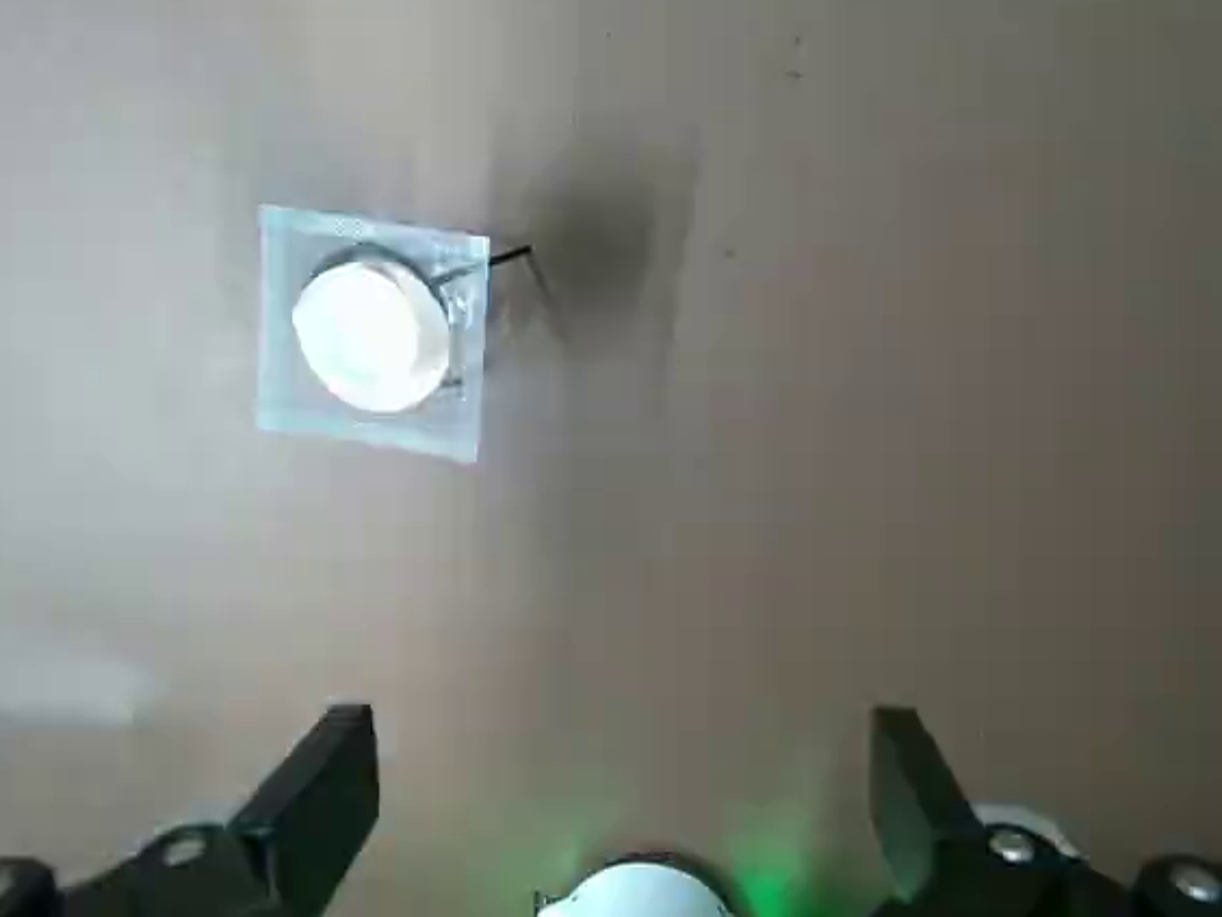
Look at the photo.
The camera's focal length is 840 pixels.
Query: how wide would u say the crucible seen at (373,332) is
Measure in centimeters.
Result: 8.3 centimeters
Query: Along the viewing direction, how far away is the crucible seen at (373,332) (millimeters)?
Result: 448 millimeters
